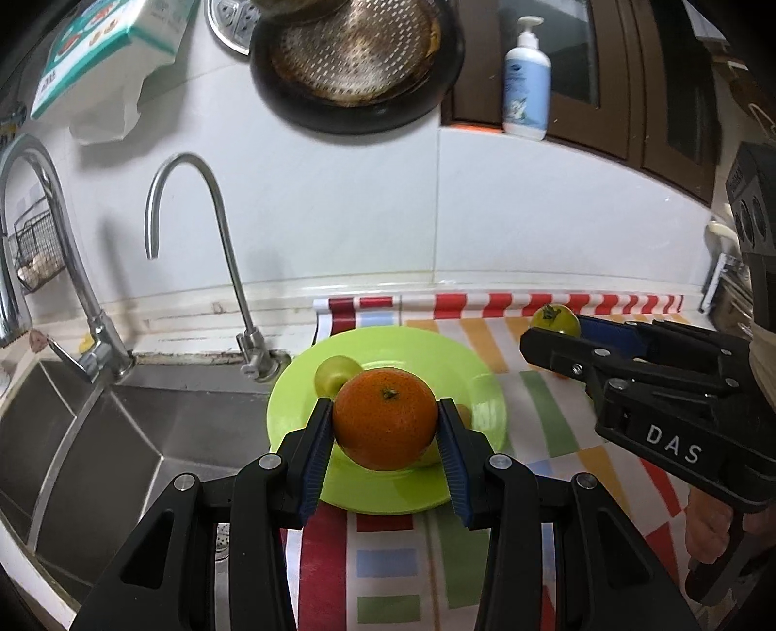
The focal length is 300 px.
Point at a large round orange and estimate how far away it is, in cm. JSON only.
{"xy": [384, 419], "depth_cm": 9.8}
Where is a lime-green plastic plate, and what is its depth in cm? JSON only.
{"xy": [480, 384], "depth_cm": 28.2}
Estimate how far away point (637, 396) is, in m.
0.062
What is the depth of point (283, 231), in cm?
34.3
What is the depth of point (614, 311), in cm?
40.5
